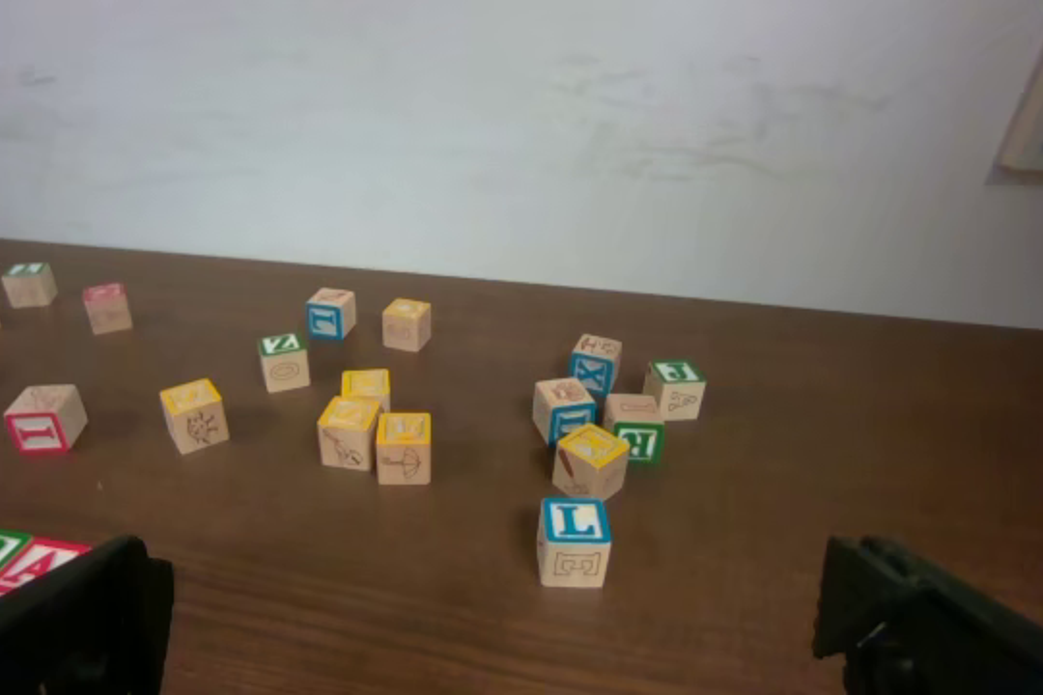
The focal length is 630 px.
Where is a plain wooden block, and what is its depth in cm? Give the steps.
Position in the image: (404, 427)
Endpoints: (403, 414), (403, 483)
Size in the image = 483 - 414 = 69 px
True size ≈ 4.0 cm
Depth = focal length * true size / size in the image = 630 * 4.0 / 69 = 36.5 cm
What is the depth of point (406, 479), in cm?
36.7
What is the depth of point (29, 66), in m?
0.615
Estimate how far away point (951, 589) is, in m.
0.068
